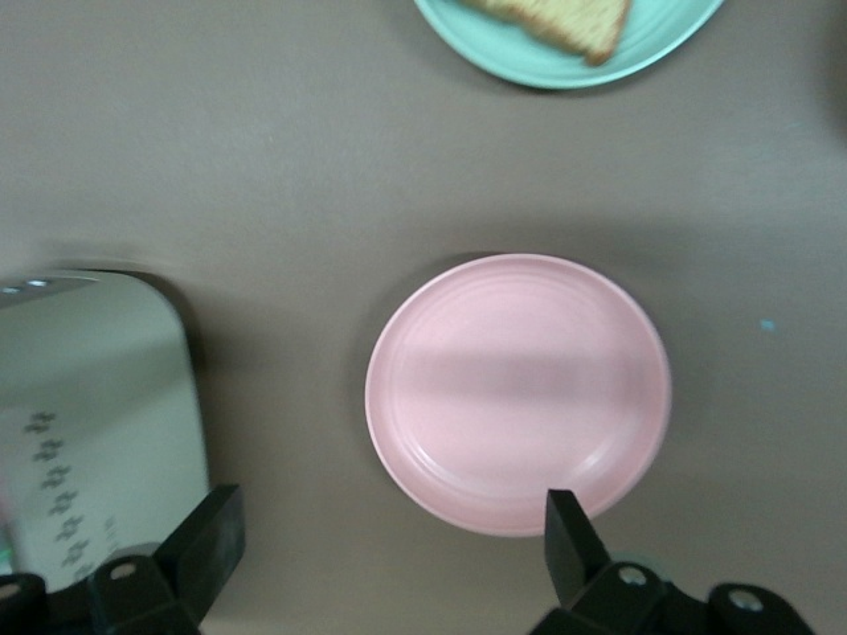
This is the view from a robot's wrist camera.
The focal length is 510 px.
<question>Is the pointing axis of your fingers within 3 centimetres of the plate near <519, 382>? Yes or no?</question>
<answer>no</answer>
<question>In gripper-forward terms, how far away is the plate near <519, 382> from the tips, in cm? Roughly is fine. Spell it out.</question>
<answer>nineteen centimetres</answer>
